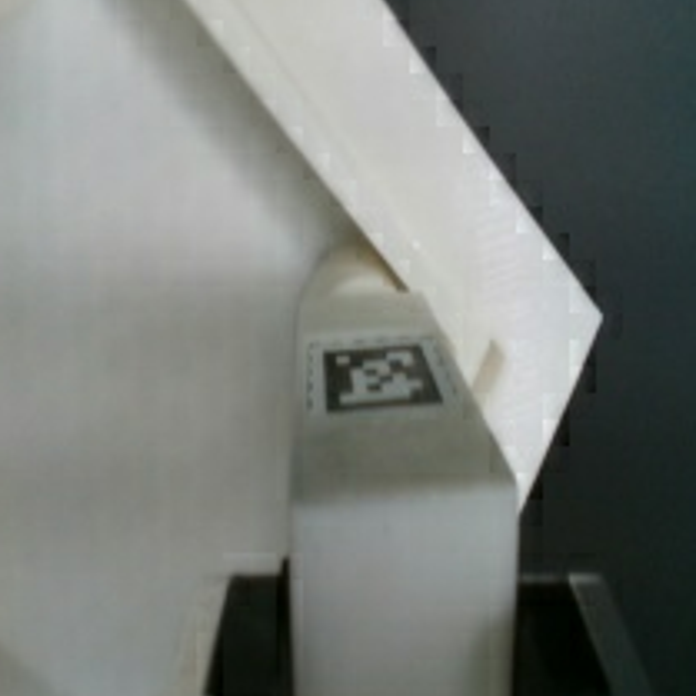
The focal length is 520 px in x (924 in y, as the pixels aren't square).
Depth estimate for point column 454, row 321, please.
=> 13.5 centimetres.
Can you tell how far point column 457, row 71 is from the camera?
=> 15.4 centimetres.
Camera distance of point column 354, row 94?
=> 12.2 centimetres.
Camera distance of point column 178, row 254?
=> 14.9 centimetres.
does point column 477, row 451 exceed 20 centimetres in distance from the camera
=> No.
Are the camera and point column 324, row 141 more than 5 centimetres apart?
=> Yes.
